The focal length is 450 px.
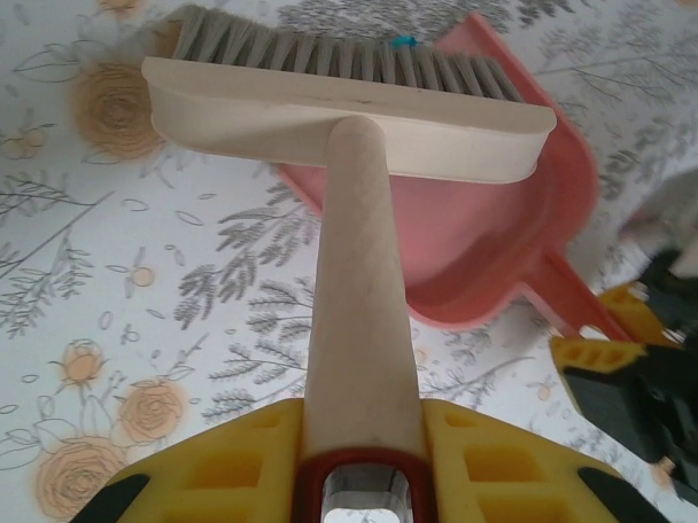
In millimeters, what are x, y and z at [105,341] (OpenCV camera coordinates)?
(-114, 37, 208)

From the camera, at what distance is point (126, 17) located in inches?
8.13

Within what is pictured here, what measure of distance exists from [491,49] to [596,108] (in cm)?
8.3

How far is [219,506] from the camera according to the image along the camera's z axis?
0.196 feet

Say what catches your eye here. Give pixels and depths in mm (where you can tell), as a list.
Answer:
- paper scraps (403, 40)
- pink dustpan (488, 241): 259 mm
- brush (348, 126): 150 mm
- table (63, 270): 203 mm

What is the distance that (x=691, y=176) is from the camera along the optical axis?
157 mm

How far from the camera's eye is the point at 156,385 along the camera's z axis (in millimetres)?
215

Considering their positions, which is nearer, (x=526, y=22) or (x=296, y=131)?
(x=296, y=131)

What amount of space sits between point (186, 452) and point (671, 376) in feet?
0.593

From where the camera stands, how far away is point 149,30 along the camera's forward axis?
20.9 centimetres

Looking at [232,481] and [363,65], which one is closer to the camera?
[232,481]

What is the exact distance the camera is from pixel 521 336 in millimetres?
268

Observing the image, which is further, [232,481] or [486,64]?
[486,64]

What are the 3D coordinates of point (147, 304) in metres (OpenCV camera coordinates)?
(-0.096, 0.020, 0.213)

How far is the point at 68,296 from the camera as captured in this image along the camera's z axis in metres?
0.204

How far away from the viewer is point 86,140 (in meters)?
0.204

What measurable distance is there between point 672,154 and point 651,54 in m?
0.067

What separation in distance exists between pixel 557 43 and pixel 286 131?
207mm
